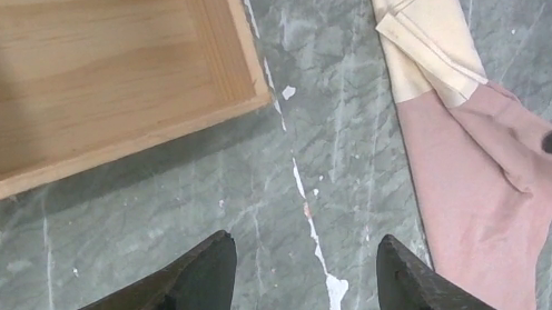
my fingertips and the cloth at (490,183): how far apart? 0.254m
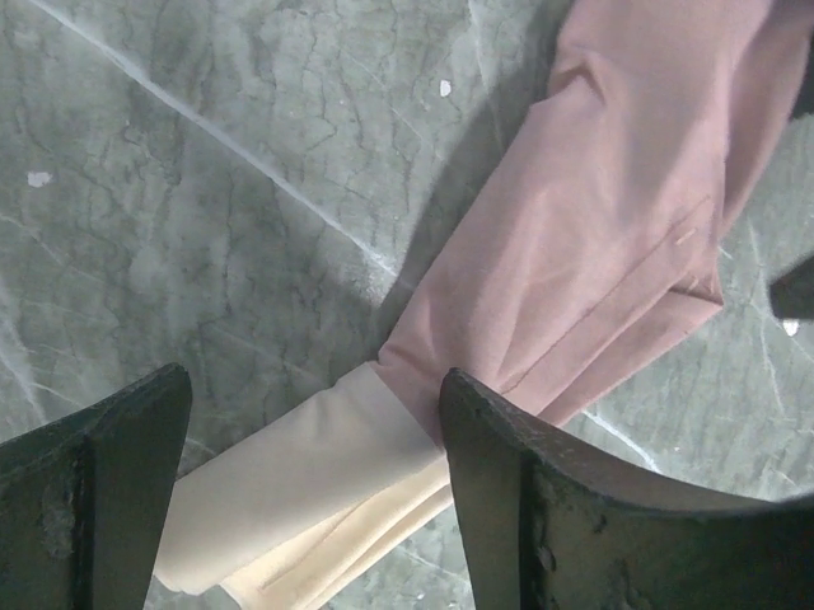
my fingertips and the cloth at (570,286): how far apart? 0.082m
